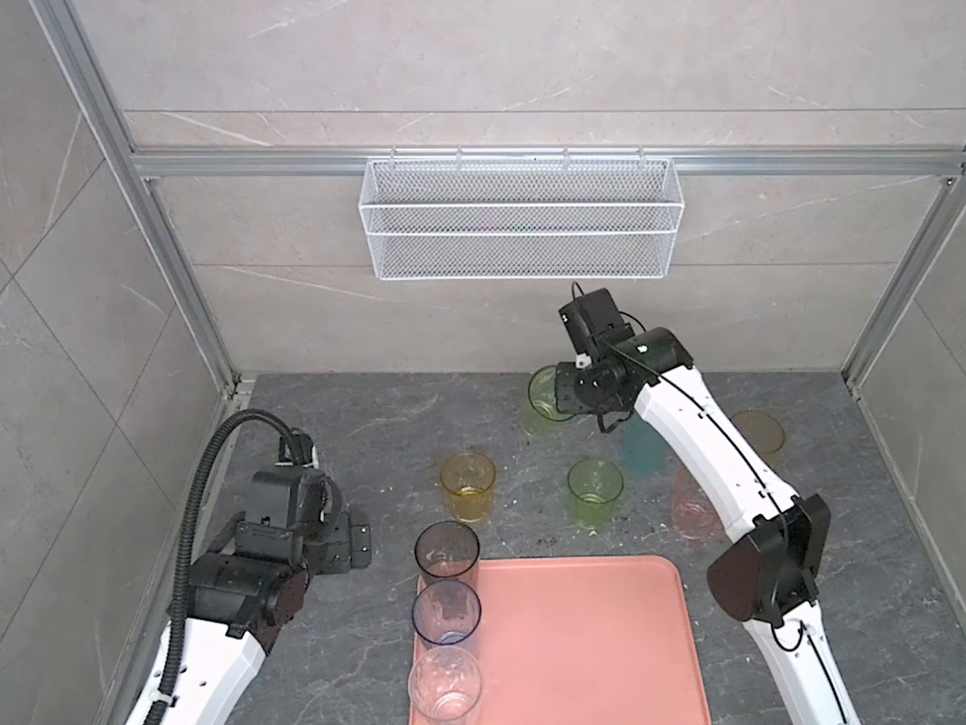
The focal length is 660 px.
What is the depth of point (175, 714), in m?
0.445
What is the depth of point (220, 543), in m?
0.566
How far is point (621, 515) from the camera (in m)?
1.040
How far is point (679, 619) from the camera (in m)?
0.920
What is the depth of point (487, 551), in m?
0.999
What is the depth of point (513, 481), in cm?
108.4
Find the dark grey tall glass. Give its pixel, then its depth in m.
(442, 544), 0.851 m
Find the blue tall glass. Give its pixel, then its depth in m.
(444, 615), 0.860 m
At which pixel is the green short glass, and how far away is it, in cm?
(594, 491), 104.7 cm
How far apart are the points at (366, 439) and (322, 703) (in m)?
0.445
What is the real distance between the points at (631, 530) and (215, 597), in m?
0.666
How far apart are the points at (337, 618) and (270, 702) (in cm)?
13.5
